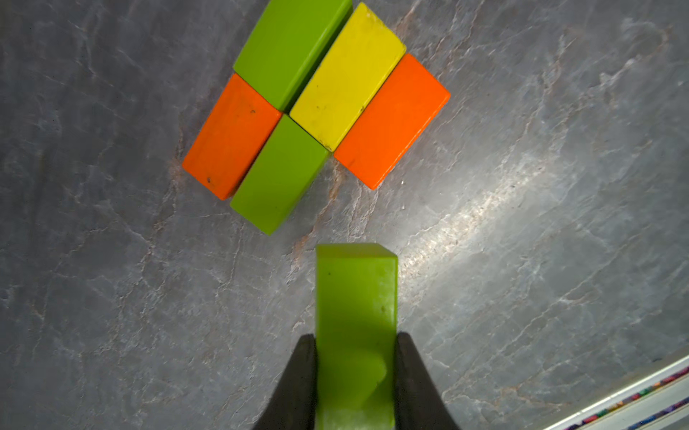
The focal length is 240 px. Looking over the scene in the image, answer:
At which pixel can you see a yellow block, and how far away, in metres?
(317, 112), 0.125 metres

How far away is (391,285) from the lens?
79mm

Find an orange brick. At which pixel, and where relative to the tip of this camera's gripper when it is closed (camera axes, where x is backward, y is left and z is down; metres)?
(392,119), offset (-0.028, -0.023, -0.094)

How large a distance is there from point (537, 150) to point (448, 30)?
0.285ft

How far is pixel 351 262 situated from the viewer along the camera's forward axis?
0.258 feet

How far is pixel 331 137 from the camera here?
0.128 metres

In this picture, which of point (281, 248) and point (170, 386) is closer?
point (281, 248)

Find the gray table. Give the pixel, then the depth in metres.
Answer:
(112, 298), 0.205 metres

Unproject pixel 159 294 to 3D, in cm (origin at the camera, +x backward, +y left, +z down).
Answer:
(-20.0, 15.5, 6.4)

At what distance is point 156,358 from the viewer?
0.723ft

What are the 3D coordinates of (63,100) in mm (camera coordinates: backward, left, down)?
(-161, 190, -70)

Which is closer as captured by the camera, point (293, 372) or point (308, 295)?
point (293, 372)

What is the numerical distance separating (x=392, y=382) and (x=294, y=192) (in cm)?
9.6

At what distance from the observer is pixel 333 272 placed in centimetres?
7.9

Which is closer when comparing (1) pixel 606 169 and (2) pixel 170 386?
(1) pixel 606 169

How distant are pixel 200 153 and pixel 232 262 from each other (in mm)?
85

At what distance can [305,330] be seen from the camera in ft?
0.652

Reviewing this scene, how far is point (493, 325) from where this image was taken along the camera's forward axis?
0.609 ft

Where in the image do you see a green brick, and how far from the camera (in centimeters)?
(356, 291), 7.9 centimeters

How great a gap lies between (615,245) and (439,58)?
0.166 m

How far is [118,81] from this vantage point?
156mm
